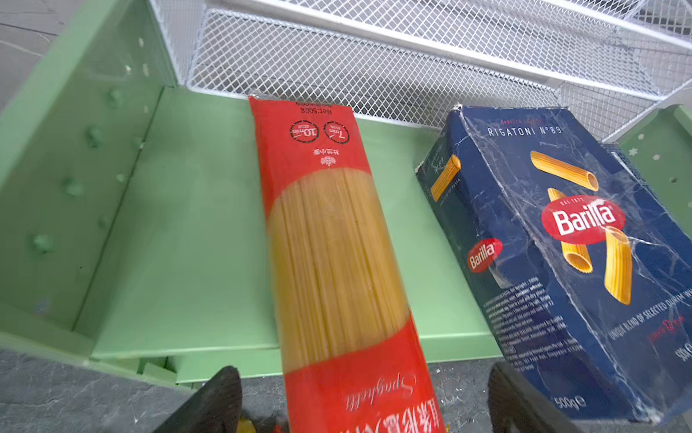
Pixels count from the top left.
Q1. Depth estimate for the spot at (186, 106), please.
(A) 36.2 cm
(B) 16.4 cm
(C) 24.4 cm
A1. C

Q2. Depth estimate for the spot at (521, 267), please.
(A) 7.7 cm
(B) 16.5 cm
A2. B

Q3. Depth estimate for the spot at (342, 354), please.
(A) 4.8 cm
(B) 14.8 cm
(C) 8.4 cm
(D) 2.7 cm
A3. B

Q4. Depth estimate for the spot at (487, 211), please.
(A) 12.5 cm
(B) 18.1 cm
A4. B

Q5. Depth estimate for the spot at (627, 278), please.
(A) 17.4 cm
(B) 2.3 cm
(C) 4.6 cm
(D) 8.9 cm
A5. A

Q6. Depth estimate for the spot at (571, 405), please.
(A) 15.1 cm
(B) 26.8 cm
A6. A

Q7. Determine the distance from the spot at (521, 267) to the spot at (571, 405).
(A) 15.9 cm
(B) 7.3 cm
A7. B

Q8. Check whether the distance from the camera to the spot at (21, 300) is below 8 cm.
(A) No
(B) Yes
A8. A

